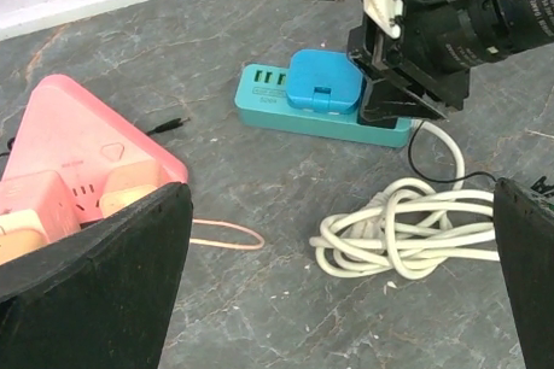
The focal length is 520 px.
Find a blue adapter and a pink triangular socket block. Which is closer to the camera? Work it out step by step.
Blue adapter: pixel (298, 99), depth ≈ 45.4 cm
Pink triangular socket block: pixel (77, 139), depth ≈ 39.0 cm
Depths: 39.0 < 45.4
Closer: pink triangular socket block
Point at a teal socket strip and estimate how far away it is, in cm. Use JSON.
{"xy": [262, 101], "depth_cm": 46.7}
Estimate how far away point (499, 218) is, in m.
0.145
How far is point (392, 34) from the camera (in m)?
0.318
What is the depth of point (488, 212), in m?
0.438
